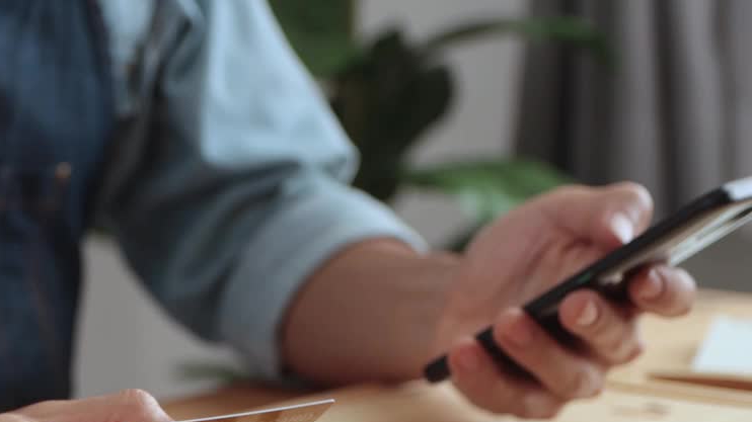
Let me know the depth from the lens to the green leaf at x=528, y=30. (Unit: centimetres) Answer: About 182.9 centimetres from the camera.
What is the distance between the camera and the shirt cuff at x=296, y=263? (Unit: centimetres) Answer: Maybe 115.0 centimetres.
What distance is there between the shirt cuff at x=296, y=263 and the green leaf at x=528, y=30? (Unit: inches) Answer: About 30.0 inches.
